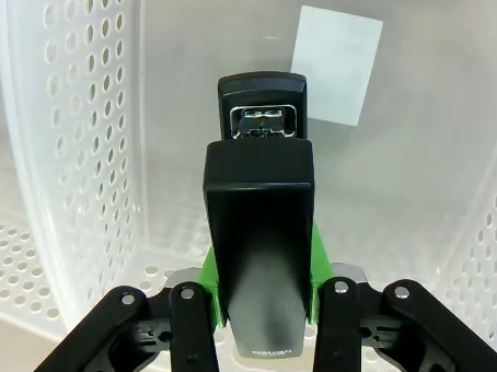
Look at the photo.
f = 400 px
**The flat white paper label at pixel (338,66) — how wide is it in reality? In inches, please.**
roughly 1.4 in

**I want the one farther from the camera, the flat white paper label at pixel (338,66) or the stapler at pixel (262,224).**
the flat white paper label

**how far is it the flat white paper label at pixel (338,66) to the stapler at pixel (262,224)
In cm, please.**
roughly 9.7 cm

